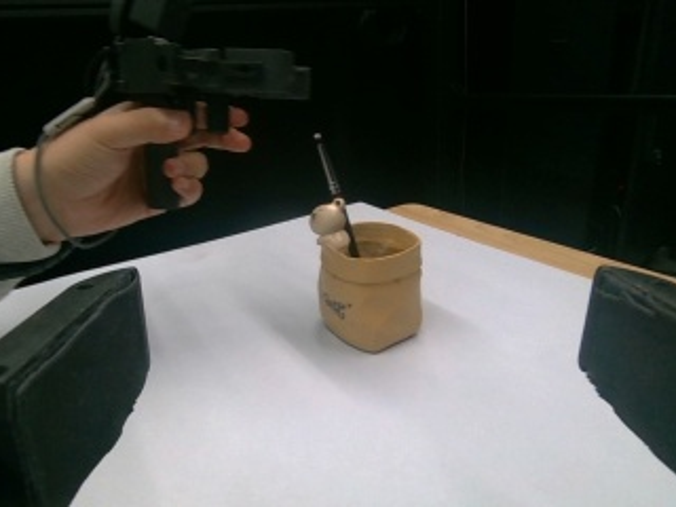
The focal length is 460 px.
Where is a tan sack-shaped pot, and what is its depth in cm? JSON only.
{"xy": [368, 284], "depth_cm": 31.9}
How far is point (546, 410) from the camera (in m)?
0.274
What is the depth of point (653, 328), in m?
0.073
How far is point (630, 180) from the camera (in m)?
1.343
